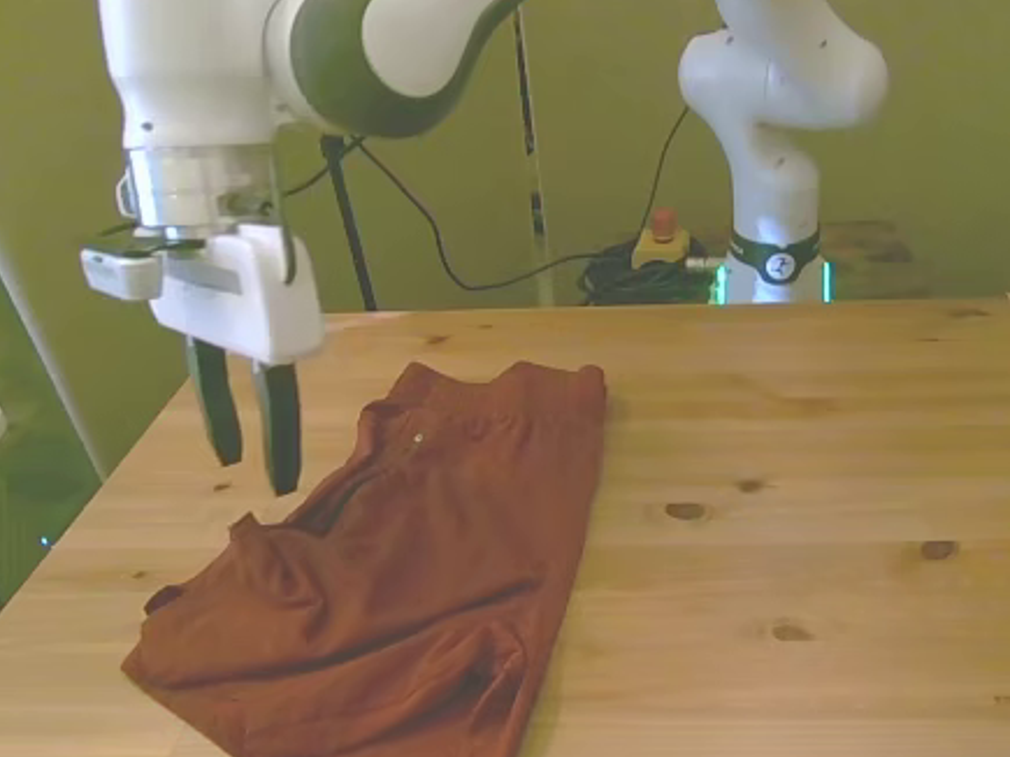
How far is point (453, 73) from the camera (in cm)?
53.6
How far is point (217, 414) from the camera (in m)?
0.64
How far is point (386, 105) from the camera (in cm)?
51.7
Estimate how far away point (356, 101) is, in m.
0.51
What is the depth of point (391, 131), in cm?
53.5
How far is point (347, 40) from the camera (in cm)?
49.7
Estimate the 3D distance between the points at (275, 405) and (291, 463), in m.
0.05
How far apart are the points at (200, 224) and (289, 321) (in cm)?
8.5
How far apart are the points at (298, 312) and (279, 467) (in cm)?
12.2
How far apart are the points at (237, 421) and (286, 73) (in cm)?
25.6
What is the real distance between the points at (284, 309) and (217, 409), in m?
0.17
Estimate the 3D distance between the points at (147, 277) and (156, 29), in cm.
19.7
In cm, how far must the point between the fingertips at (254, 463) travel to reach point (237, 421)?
4.5
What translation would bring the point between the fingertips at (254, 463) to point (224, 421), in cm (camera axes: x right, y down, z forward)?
-3.0, -2.8, 2.0
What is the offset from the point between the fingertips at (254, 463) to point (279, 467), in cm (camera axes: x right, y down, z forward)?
3.3, -0.1, -3.8
